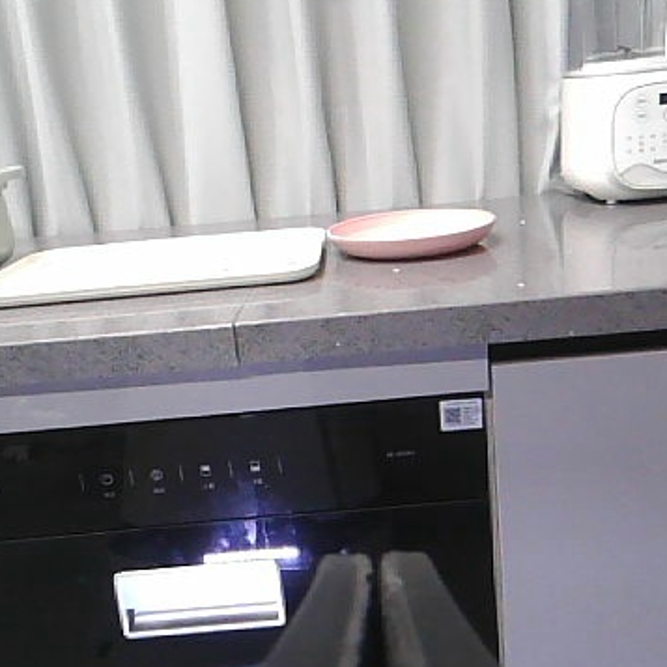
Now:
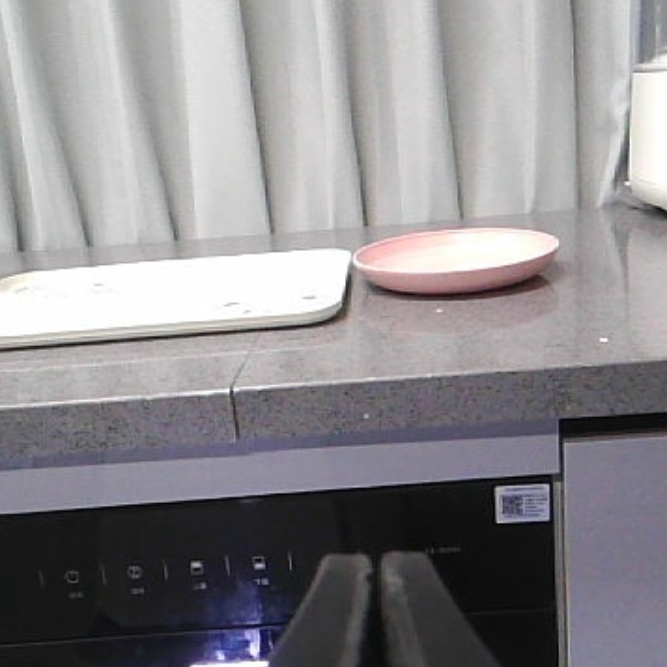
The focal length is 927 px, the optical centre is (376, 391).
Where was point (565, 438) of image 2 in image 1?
[493, 361]
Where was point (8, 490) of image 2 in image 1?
[57, 408]
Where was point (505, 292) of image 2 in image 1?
[451, 256]
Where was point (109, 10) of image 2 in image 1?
[114, 26]
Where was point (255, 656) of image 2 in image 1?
[252, 544]
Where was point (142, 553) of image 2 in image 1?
[163, 460]
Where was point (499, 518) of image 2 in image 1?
[443, 427]
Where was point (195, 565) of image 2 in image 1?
[204, 468]
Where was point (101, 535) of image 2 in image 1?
[130, 445]
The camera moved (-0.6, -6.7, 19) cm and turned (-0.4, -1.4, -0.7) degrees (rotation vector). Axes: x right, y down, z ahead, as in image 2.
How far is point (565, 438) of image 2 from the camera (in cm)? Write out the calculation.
In image 1: (493, 361)
Lens distortion: small
Corrected for the turn = (493, 361) rotated by (0.4, 1.4, 0.7) degrees = (517, 356)
Shift in y = 356 - 438 = -82 px
Pixels from centre = 356 - 391 = -35 px
Depth = (focal length * move down - pixels from centre * move ahead) / shift = (927 * (-6.7) - (-35) * 19) / (-82) = (-6210.9 - (-665)) / (-82) = -5545.9 / (-82) = 67.6 cm
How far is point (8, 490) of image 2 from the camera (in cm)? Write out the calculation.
In image 1: (57, 408)
Lens distortion: small
Corrected for the turn = (57, 408) rotated by (0.4, 1.4, 0.7) degrees = (82, 398)
Shift in y = 398 - 490 = -92 px
Pixels from centre = 398 - 391 = 7 px
Depth = (focal length * move down - pixels from centre * move ahead) / shift = (927 * (-6.7) - 7 * 19) / (-92) = (-6210.9 - 133) / (-92) = -6343.9 / (-92) = 69.0 cm
